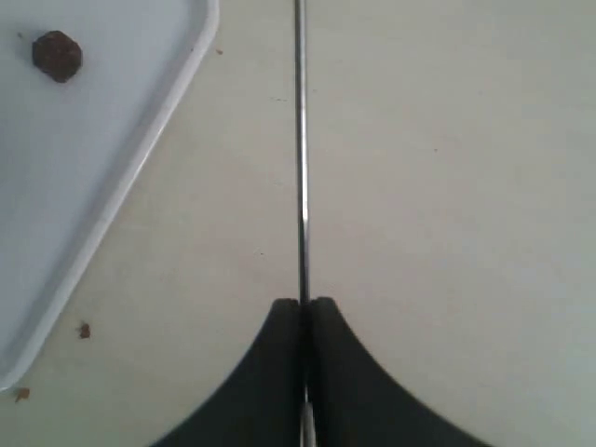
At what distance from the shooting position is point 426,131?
9.83 inches

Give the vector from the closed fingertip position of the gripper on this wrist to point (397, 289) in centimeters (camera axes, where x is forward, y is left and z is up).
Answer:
(12.4, -5.2, -1.1)

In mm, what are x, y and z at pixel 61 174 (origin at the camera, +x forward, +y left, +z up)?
(252, 128, 17)

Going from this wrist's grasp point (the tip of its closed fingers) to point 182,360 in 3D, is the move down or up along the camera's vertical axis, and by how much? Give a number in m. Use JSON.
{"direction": "down", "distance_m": 0.049}

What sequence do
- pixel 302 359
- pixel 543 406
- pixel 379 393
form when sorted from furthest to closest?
pixel 543 406 → pixel 302 359 → pixel 379 393

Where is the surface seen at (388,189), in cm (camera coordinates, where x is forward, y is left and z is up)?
(24.8, -5.0, 0.8)

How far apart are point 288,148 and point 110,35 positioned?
0.117m

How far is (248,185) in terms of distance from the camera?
9.82 inches

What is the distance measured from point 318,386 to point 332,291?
0.155 metres

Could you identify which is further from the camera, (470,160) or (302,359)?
(470,160)

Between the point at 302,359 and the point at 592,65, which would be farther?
the point at 592,65

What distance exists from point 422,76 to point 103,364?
9.09 inches

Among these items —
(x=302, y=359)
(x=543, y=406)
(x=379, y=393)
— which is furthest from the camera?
(x=543, y=406)

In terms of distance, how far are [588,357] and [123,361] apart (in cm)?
23.9

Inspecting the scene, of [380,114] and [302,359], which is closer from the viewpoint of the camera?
[302,359]

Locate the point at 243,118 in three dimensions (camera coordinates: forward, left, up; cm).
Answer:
(25.3, 2.9, 4.8)

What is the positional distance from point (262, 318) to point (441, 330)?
9.4 centimetres

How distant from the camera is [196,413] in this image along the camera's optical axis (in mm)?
71

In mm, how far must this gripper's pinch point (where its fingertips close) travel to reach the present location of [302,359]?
14

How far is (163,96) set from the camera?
9.96 inches

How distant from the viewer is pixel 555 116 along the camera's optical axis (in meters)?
0.247

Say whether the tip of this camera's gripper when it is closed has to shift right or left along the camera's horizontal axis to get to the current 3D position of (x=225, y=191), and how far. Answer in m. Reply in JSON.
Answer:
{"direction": "left", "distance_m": 0.040}

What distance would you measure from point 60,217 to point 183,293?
0.079 metres

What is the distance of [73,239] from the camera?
0.249m

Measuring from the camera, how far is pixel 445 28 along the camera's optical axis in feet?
0.835

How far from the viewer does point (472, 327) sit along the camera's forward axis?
0.789 feet

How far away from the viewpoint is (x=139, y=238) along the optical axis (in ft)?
0.820
